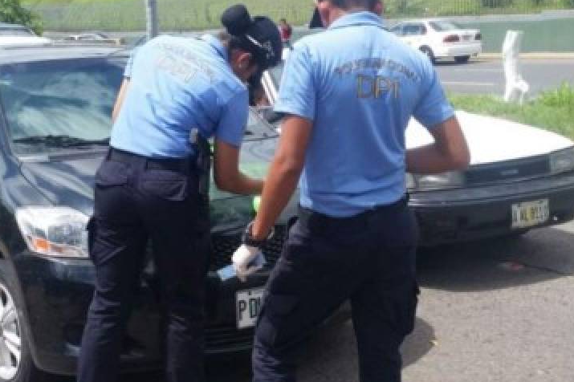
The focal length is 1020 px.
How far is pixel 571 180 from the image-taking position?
6.91 metres

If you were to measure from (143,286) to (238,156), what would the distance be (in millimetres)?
743

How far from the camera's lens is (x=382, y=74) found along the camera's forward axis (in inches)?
138

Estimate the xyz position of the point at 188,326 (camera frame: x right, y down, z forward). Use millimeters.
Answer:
(-413, 566, 4264)

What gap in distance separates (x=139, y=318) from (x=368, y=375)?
1.17 meters

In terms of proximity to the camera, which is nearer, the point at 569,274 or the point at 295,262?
the point at 295,262

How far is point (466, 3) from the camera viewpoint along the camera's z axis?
38.0 metres

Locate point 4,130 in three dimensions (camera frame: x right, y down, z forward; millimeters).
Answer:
(-1497, -321, 5375)

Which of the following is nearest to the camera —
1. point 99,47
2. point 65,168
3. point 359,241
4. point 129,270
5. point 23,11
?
point 359,241

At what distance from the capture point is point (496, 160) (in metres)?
6.69

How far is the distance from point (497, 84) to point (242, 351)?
1913cm

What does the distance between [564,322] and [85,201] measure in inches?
112

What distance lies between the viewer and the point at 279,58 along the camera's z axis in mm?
4131

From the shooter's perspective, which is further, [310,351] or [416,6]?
[416,6]

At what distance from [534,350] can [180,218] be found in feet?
7.60

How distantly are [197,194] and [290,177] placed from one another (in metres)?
0.77

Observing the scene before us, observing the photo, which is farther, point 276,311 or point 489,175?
point 489,175

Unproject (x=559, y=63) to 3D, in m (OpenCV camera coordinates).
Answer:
(7.73, -3.60, 29.01)

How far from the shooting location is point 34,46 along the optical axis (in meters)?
6.35

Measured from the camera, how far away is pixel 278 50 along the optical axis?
411 cm

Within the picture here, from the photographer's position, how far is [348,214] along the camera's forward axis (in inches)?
139

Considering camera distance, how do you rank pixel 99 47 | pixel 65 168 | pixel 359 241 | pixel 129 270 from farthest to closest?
1. pixel 99 47
2. pixel 65 168
3. pixel 129 270
4. pixel 359 241

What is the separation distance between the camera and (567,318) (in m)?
5.93
